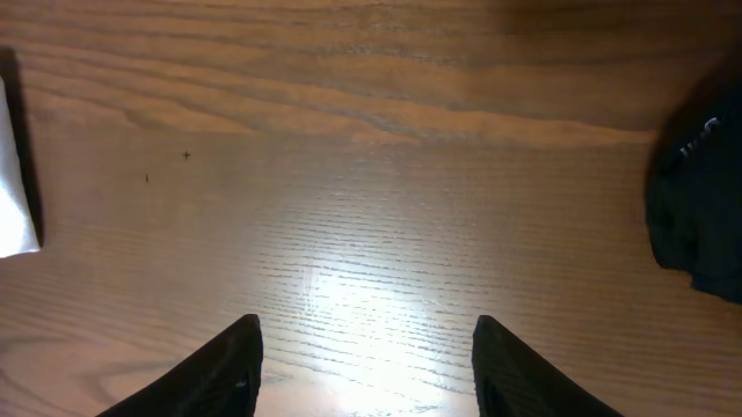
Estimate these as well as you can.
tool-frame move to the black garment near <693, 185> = right: 15.1 centimeters, up: 0.8 centimeters, forward: 9.0 centimeters
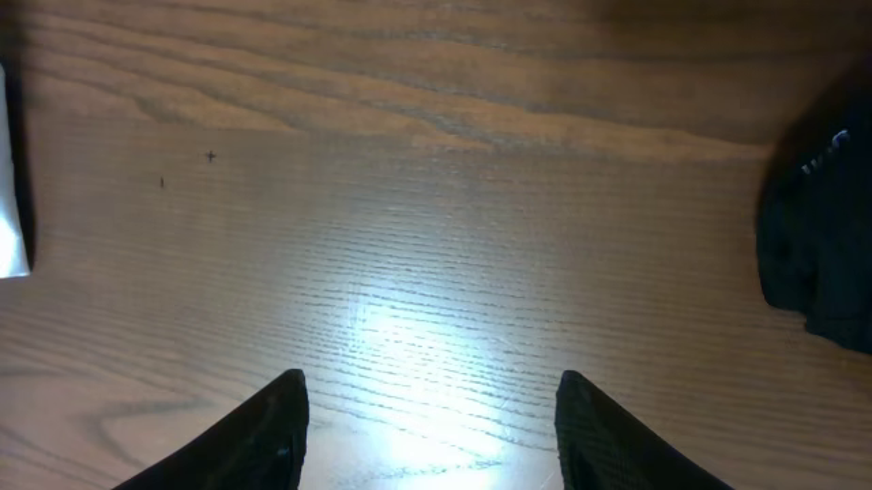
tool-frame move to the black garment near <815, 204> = right: 15.0 centimeters, up: 1.3 centimeters, forward: 9.2 centimeters
